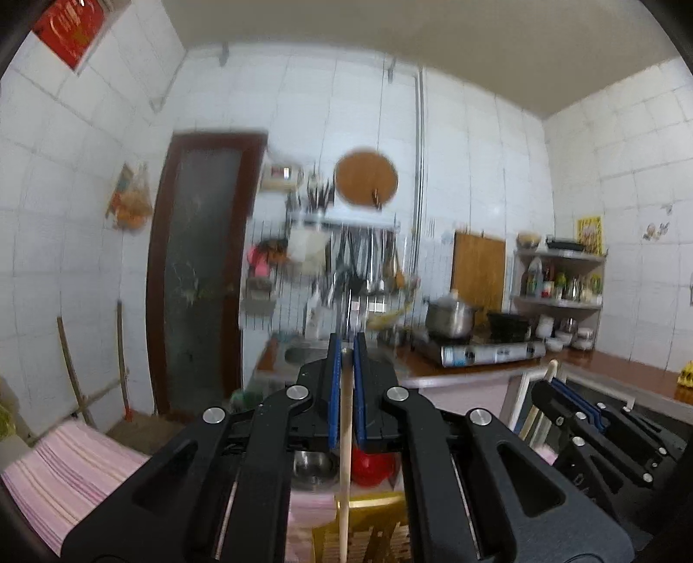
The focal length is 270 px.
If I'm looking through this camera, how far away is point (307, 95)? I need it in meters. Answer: 1.391 meters
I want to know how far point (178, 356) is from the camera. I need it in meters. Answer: 1.346 meters
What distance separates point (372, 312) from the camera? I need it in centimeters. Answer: 142.7 centimeters
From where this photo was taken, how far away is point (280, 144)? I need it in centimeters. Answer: 138.1 centimeters
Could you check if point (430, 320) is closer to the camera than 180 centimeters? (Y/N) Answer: Y
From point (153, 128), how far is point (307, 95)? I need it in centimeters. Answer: 107.2 centimeters
